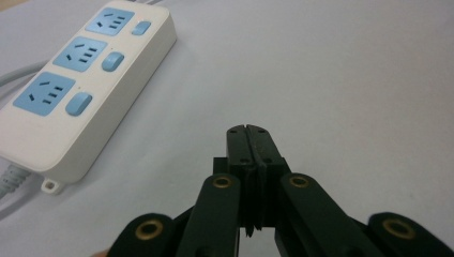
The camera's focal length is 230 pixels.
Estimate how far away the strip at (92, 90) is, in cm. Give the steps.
Physical size ≈ 7.5 cm
Edges: (53, 57), (123, 115)
Apparent size = √((123 − 53)² + (115 − 57)²) = 91 px
Depth = focal length × physical size ÷ apparent size = 230 × 7.5 ÷ 91 = 19.0 cm
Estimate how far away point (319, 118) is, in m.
0.178
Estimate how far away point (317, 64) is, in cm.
20.5
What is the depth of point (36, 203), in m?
0.159
